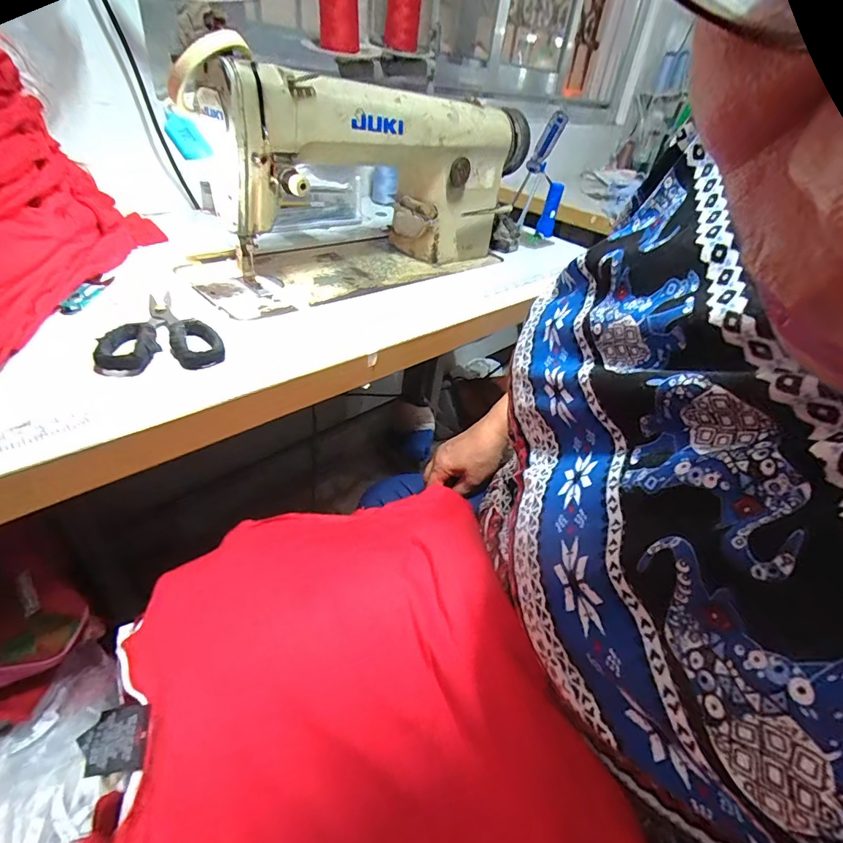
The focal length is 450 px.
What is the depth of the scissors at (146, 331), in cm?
43.5
